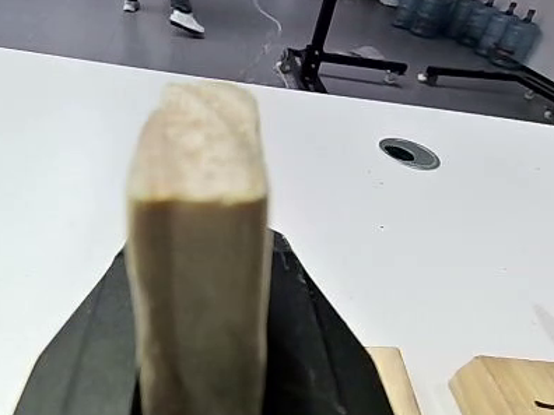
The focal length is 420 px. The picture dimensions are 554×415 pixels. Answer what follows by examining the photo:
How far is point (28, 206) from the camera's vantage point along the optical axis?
25.8 centimetres

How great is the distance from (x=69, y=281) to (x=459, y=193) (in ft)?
1.093

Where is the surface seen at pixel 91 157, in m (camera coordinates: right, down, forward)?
(-0.146, -0.040, 0.318)

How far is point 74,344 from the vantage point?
5.9 cm

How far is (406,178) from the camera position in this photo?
0.404 m

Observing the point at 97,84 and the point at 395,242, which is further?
the point at 97,84

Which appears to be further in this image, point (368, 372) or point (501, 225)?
point (501, 225)

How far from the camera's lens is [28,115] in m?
0.343

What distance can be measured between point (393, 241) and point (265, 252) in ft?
0.923

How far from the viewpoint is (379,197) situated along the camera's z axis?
367 mm

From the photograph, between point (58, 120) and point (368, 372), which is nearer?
point (368, 372)

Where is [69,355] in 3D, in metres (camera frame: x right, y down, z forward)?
(-0.029, 0.021, 0.057)

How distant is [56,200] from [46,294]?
8.1 cm

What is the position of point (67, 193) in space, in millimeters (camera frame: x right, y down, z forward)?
(-144, -10, 276)

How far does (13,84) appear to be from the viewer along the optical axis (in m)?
0.379

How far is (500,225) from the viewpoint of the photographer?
37.4 centimetres

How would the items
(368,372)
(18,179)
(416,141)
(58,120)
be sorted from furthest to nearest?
(416,141)
(58,120)
(18,179)
(368,372)

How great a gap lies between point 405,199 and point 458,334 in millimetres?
138

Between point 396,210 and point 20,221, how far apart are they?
0.908 ft

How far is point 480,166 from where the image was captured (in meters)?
0.456

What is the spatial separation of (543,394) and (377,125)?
1.062ft

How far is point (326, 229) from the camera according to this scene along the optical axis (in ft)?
1.022

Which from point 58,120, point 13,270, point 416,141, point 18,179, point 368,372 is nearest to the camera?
point 368,372
